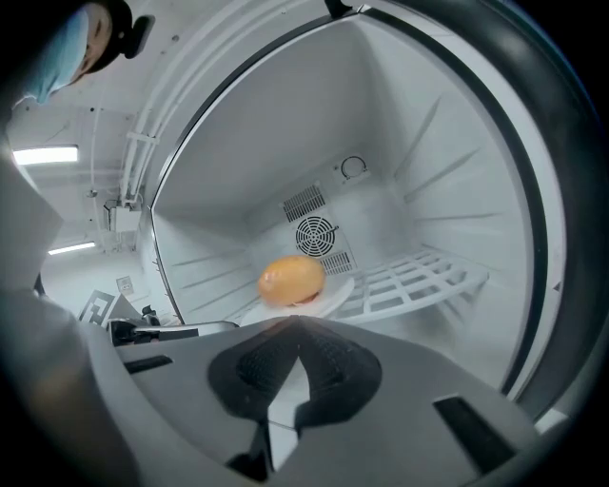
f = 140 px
**What's the camera depth reading for the spot at pixel (291, 252)?**
31.9 cm

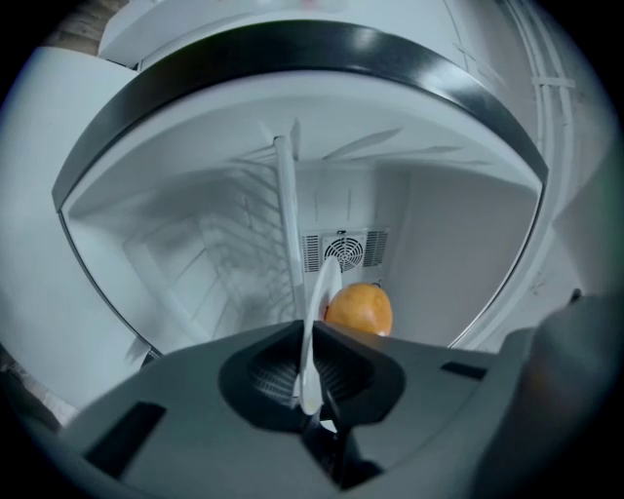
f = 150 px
**What's the camera depth reading for the spot at pixel (424, 189)?**
20.6 cm

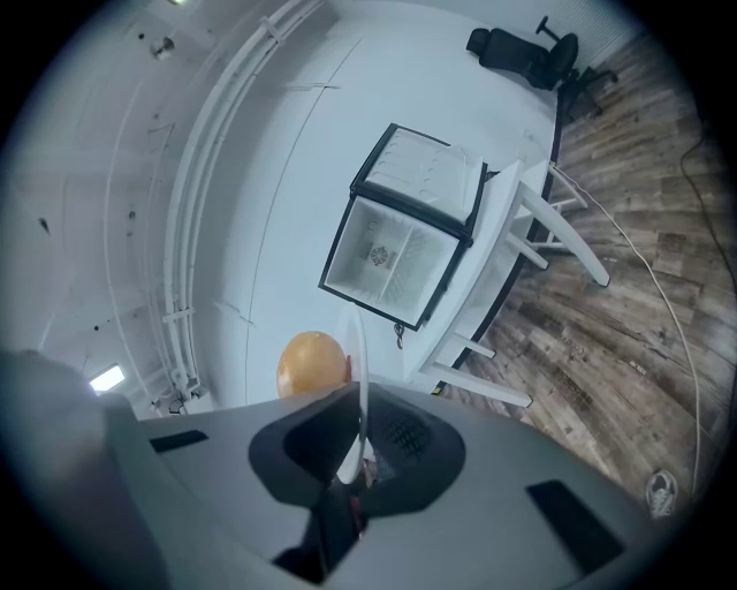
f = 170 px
**What's the camera depth reading for the spot at pixel (334, 316)?**
152.4 cm

